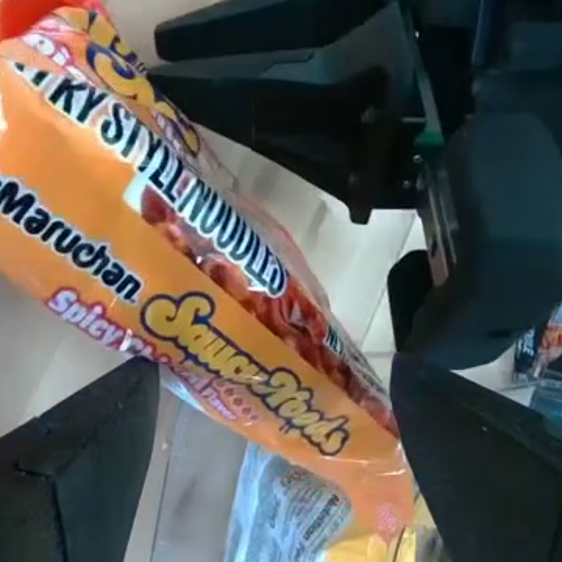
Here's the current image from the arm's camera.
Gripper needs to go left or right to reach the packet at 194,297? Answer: Easy: left.
